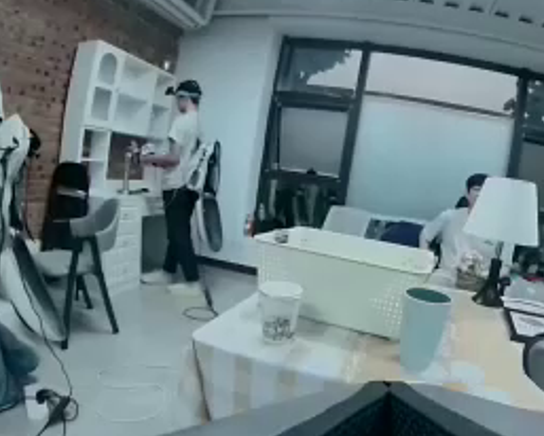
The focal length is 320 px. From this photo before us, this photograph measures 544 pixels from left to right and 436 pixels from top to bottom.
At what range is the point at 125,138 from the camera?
10.169ft

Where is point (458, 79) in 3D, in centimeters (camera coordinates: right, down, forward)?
(177.9, -145.1, 270.9)

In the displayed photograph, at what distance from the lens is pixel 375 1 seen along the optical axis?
8.596ft

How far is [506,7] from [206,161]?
289.0 centimetres

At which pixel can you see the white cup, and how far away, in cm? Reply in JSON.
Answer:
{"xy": [276, 310], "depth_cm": 50.2}

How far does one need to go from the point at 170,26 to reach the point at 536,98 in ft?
12.944

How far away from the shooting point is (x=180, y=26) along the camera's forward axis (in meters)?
3.452

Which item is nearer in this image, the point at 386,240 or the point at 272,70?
the point at 386,240

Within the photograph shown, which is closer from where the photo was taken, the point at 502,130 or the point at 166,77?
the point at 502,130

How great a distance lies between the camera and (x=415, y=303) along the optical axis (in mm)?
427

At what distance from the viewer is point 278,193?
355.6cm

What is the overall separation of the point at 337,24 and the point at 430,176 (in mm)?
1778

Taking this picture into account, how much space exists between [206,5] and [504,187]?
3560 mm

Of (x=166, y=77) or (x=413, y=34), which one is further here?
(x=166, y=77)

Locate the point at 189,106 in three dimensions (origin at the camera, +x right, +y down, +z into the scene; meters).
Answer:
(-0.668, -0.858, 2.561)

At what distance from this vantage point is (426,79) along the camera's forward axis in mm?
2841

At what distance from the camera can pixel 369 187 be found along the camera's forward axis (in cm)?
313.1

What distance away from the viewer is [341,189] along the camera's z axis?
321.2 cm
